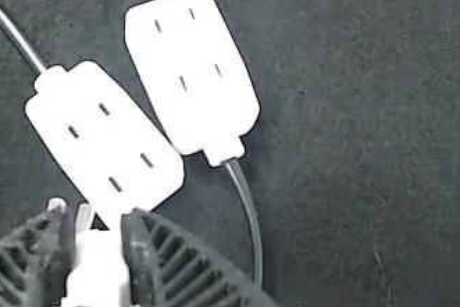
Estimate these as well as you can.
Find the distance between the white outlet socket and the camera. Give it in centimetres. Number only.
=> 18.5
How wide do my fingers need to spread to hold the white outlet socket, in centimetres? Number only.
=> 3.0
